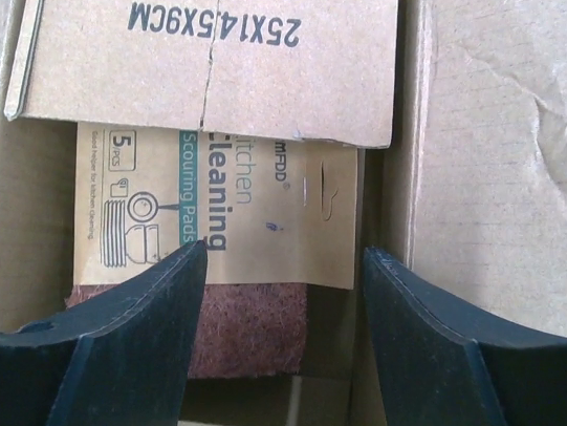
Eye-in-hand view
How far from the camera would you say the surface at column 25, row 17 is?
Depth: 5.7 inches.
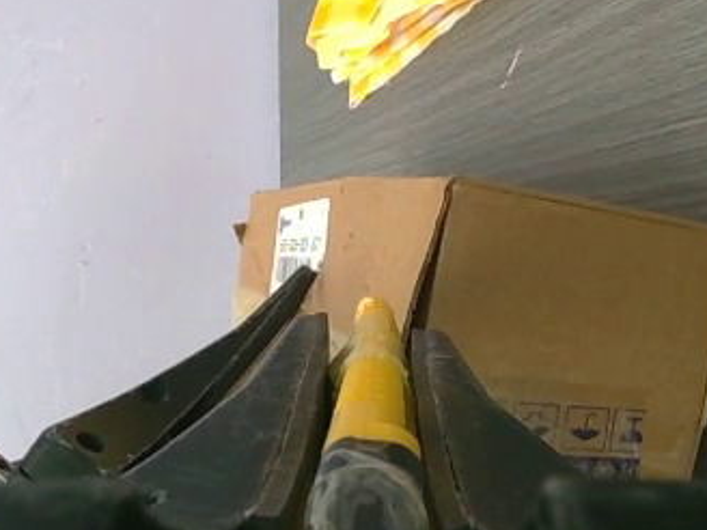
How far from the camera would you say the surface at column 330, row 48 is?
Depth: 20.0 inches.
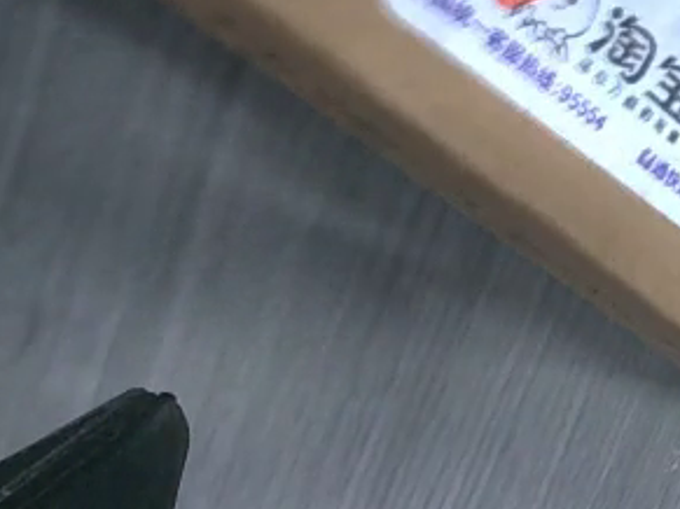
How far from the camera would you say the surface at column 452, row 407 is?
Depth: 8.4 inches.
